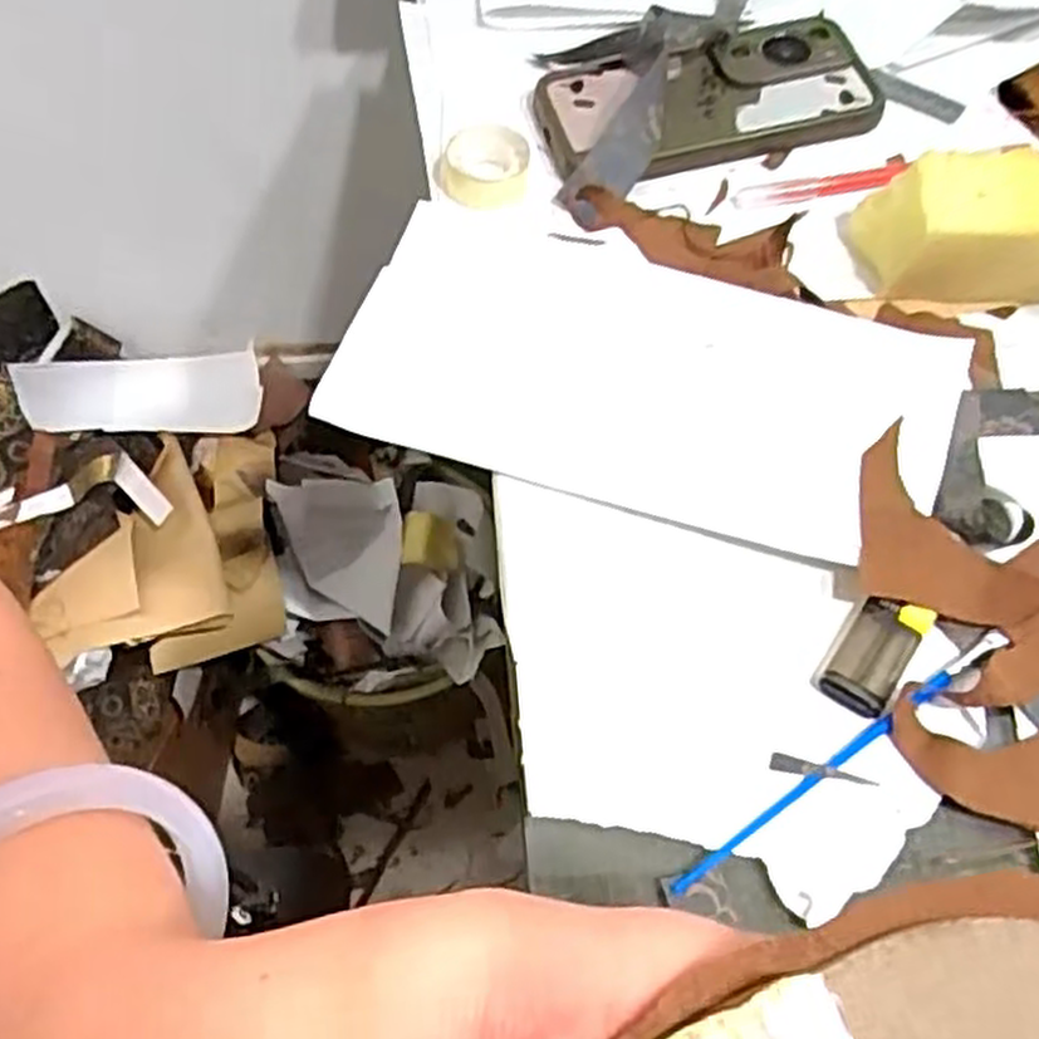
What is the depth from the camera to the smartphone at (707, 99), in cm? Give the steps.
Opposite edges: (542, 143), (868, 70)
Actual size parallel to the image plane ≈ 16.5 cm
Size in pixels = √((868 - 542)² + (143 - 70)²) = 334 px
Focal length ≈ 980 px
Depth = focal length · actual size / size in pixels = 980 · 16.5 / 334 = 48.4 cm
